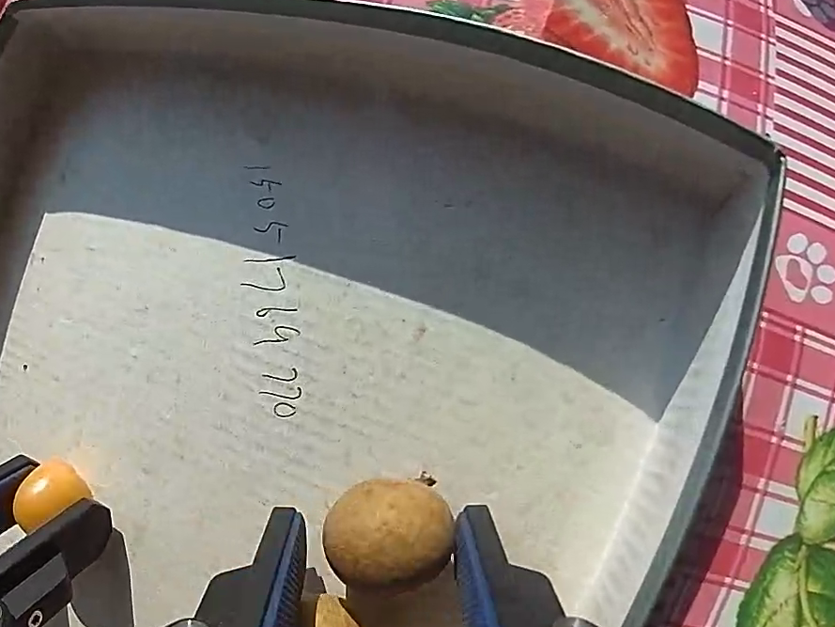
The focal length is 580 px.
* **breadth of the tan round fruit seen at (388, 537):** 2.6 cm
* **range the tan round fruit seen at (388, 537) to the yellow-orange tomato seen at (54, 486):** 9.0 cm
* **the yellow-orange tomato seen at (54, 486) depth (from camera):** 13.2 cm
